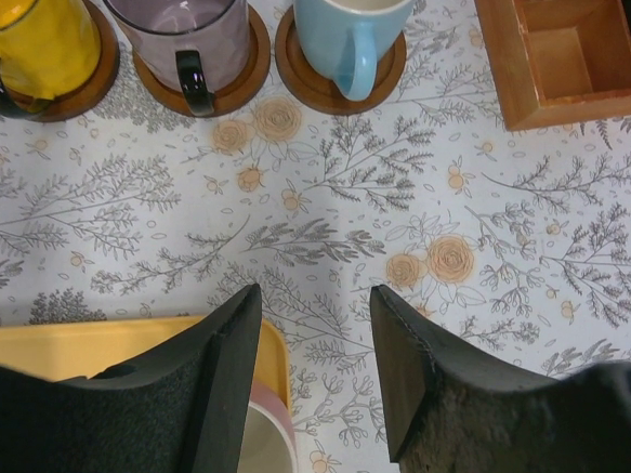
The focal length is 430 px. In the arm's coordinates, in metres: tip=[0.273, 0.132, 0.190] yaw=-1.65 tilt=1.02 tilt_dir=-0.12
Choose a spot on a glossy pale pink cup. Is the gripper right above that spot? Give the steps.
Glossy pale pink cup: at (266, 471)
Going straight down, the gripper lands at: (302, 301)
Gap right in the image ~ -0.022 m
Gap up in the image ~ -0.101 m
Image right, in the arm's axes = (cos(yaw), sin(yaw)) = (cos(-1.65), sin(-1.65)) = (-0.079, -0.997)
Image up, in the arm's axes = (-sin(yaw), cos(yaw)) = (0.997, -0.079)
Move = gap right * image right + gap up * image up = -0.022 * (-0.079, -0.997) + (-0.101) * (0.997, -0.079) = (-0.099, 0.030) m
Target = tip + move = (0.273, 0.132) + (-0.099, 0.030) = (0.174, 0.162) m
Distance to move = sqrt((-0.099)**2 + 0.030**2) = 0.103 m
Lined up (within 0.02 m)? 0.103 >= 0.02, so no
